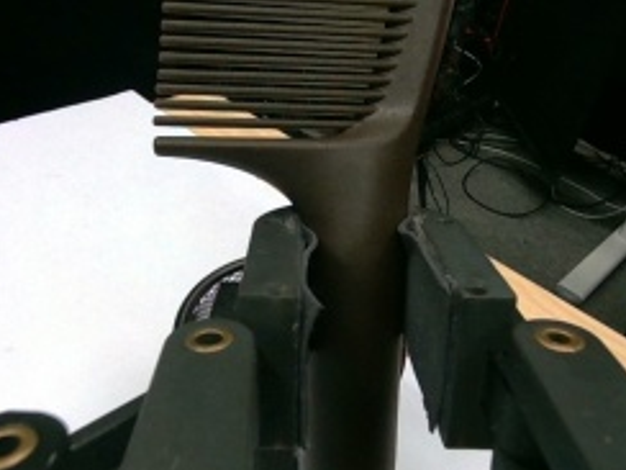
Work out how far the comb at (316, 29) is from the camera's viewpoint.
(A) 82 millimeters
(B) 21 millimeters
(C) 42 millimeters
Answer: A
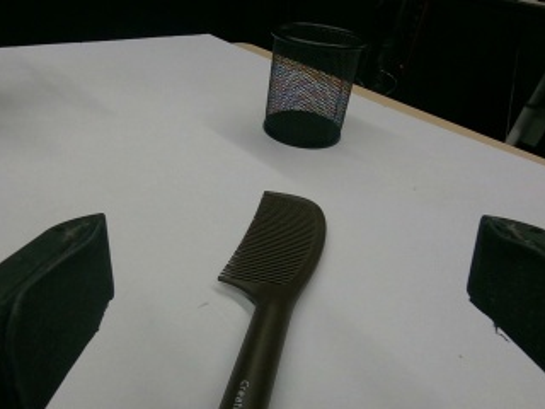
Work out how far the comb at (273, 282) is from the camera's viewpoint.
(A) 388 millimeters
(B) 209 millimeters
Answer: B
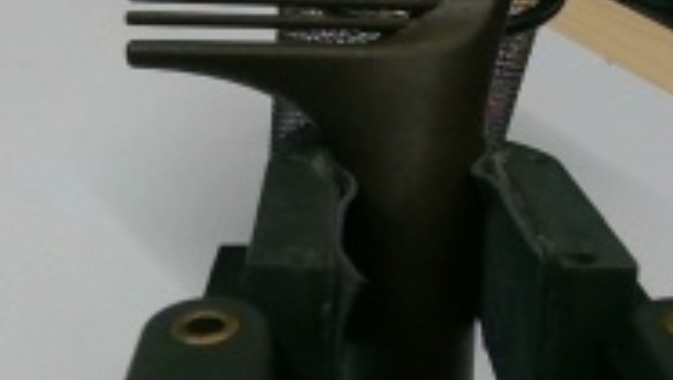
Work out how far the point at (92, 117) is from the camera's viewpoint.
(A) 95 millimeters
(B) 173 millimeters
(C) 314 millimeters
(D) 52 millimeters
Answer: C
